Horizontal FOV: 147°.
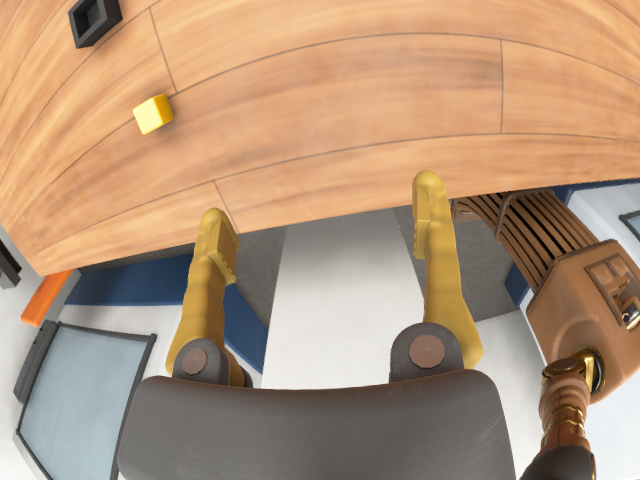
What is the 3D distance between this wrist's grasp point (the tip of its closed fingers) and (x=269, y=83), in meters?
0.173

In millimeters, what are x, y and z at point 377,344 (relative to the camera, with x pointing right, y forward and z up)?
(168, 673, -305)

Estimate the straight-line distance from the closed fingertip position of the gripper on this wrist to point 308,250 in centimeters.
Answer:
92.4

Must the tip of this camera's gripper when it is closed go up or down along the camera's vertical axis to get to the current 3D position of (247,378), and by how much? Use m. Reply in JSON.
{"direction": "down", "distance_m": 0.064}

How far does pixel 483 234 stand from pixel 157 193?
67.95 inches

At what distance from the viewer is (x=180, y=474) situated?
1.08 inches

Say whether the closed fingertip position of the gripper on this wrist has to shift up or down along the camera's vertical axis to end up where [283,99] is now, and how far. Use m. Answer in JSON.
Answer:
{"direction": "up", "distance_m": 0.128}

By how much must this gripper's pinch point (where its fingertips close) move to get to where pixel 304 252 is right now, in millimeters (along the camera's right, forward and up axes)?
(-64, 916, -70)

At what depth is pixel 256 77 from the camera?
21.3 centimetres

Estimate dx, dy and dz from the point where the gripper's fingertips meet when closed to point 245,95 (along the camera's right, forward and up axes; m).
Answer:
(-0.077, 0.090, 0.135)

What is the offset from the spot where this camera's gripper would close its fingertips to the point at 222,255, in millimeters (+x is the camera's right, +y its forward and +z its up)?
(-44, -26, -24)

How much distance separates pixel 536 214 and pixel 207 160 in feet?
2.707

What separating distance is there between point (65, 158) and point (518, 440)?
2.946m

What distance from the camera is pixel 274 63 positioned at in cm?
20.4

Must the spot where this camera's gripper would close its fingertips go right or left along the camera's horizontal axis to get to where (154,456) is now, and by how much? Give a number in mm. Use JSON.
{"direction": "left", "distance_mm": 34}

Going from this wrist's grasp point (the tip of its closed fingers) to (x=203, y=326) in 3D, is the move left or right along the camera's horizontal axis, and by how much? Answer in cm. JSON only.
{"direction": "left", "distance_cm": 3.9}

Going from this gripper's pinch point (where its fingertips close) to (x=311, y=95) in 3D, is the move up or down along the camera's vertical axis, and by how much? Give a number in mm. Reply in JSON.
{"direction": "up", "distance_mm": 131}

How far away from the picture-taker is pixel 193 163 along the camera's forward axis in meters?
0.275

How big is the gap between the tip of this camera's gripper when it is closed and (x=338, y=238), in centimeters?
94.0

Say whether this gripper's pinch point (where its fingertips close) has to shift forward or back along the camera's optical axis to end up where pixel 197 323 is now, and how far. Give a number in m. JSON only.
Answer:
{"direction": "back", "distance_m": 0.058}
